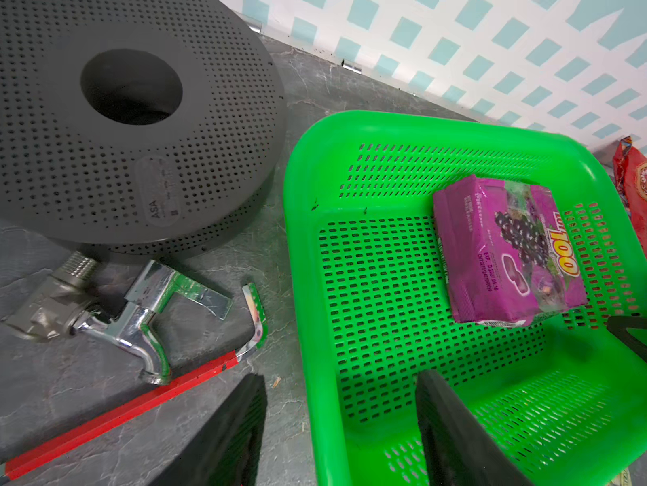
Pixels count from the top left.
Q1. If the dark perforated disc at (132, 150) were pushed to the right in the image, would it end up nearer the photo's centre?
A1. Yes

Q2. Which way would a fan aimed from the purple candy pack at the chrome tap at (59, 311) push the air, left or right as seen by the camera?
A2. Left

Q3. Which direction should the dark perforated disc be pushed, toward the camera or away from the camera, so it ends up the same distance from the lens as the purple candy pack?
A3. Away from the camera

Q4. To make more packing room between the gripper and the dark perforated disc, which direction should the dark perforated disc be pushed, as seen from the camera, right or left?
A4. Left

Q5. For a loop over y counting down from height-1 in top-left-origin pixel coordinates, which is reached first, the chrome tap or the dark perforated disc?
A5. The chrome tap

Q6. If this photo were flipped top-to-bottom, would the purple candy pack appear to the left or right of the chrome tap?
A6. Right

